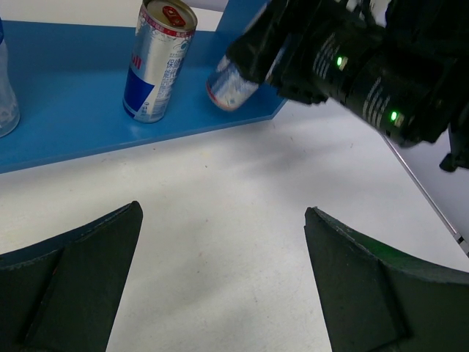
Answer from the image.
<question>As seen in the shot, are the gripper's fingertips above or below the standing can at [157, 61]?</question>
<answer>Below.</answer>
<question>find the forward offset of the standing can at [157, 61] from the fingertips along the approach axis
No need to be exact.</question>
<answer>Roughly 18 centimeters.</answer>
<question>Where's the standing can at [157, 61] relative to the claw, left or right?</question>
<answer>Left.</answer>
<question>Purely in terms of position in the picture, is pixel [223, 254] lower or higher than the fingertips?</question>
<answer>Lower.</answer>
